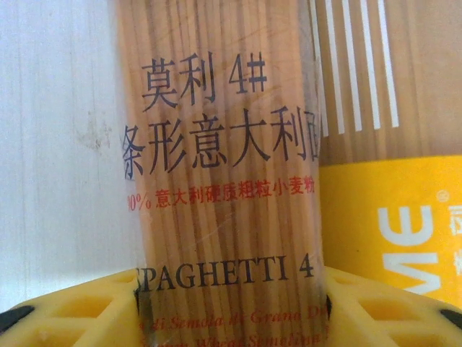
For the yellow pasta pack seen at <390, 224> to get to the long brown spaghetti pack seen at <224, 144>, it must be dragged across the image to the left.
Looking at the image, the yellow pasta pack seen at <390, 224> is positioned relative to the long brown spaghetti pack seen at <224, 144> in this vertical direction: down.
